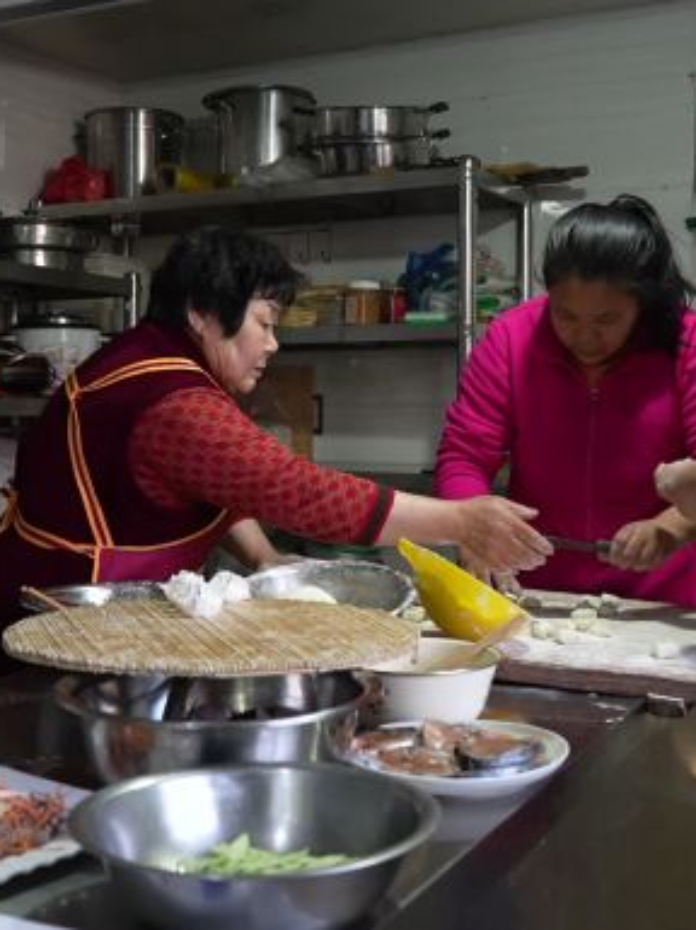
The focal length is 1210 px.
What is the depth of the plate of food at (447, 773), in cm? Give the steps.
Opposite edges: (343, 755), (570, 755)
Physical size: about 25.0 cm
Apparent size = 570 - 343 = 227 px
Distance = focal length * physical size / apparent size = 1210 * 25.0 / 227 = 133.3 cm
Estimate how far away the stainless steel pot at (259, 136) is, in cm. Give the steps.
Opposite edges: (202, 103), (316, 103)
Physical size: about 36.8 cm
Apparent size = 316 - 202 = 114 px
Distance = focal length * physical size / apparent size = 1210 * 36.8 / 114 = 390.6 cm
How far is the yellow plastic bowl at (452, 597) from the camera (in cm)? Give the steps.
Opposite edges: (397, 543), (519, 620)
Physical size: about 21.3 cm
Apparent size = sqrt((519 - 397)^2 + (620 - 543)^2) = 144 px
Distance = focal length * physical size / apparent size = 1210 * 21.3 / 144 = 179.0 cm
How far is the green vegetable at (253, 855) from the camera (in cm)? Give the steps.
Opposite edges: (180, 863), (352, 858)
Physical size: about 14.3 cm
Apparent size = sqrt((352 - 180)^2 + (863 - 858)^2) = 172 px
Distance = focal length * physical size / apparent size = 1210 * 14.3 / 172 = 100.6 cm
